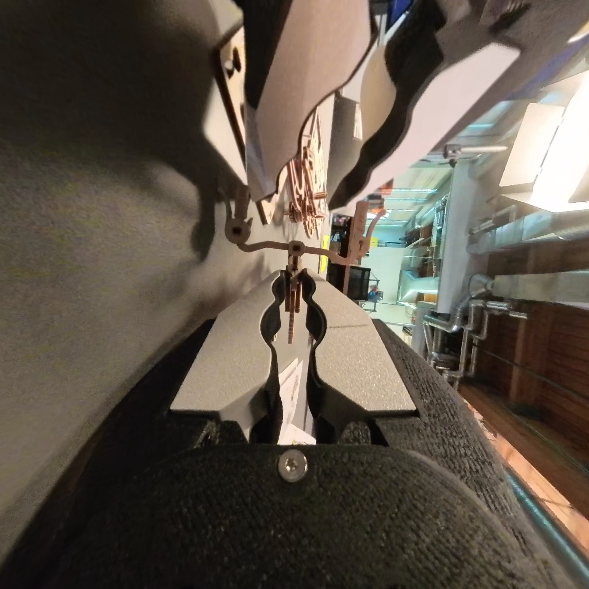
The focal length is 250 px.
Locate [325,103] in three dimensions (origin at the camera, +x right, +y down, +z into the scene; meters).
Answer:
(0.046, -0.281, 0.364)

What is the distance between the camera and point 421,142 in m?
0.107

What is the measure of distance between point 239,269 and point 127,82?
0.284ft

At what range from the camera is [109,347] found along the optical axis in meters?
0.067

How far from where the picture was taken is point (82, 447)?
63mm

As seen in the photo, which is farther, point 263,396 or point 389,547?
point 263,396

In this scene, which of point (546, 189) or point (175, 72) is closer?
point (175, 72)

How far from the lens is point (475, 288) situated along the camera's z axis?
4225 mm

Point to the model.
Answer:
(307, 204)

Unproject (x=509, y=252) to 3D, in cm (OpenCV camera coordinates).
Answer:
(346.6, -67.5, 398.0)

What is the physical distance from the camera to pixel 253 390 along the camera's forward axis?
0.069m

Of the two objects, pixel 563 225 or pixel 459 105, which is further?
pixel 563 225

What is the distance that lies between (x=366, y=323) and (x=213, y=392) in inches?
2.29

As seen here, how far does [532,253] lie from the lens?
11.260ft

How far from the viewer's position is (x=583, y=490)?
2.175 metres

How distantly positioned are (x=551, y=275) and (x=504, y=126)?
2856 millimetres

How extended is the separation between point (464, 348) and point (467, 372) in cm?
51.8

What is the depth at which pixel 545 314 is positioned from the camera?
130.94 inches
